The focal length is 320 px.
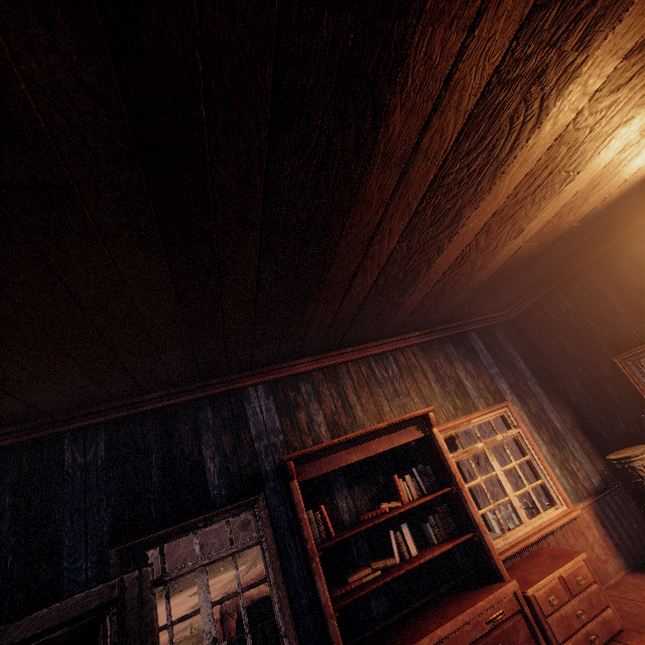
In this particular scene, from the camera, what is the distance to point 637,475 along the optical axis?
162 inches

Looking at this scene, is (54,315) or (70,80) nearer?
(70,80)

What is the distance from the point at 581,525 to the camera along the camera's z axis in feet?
14.5

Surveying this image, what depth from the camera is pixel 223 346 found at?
359 centimetres

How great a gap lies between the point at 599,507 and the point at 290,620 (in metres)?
4.50

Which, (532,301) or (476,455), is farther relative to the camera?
(476,455)

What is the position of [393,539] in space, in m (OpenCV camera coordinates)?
(0.80, 2.45, 3.64)

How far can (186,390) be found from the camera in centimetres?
416

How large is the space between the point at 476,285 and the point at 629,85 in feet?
8.38

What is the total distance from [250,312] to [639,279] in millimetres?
5053

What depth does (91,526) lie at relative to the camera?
3.34 m

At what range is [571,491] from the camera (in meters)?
4.69

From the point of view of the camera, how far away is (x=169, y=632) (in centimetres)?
308

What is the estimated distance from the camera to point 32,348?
8.39 feet

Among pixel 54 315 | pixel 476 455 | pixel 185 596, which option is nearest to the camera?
pixel 54 315

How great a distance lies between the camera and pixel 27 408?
334 centimetres

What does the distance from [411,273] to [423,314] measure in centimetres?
143

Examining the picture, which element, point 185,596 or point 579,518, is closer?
point 579,518

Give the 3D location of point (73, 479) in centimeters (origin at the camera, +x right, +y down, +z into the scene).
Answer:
(-271, 170, 350)

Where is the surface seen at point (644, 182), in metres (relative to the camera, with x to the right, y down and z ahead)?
(3.59, -1.55, 3.59)

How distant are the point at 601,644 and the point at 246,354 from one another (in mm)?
4721

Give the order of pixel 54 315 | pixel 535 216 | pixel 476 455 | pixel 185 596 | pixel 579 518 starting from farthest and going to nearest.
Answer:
pixel 185 596, pixel 476 455, pixel 579 518, pixel 535 216, pixel 54 315

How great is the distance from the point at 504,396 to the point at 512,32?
4.92 meters
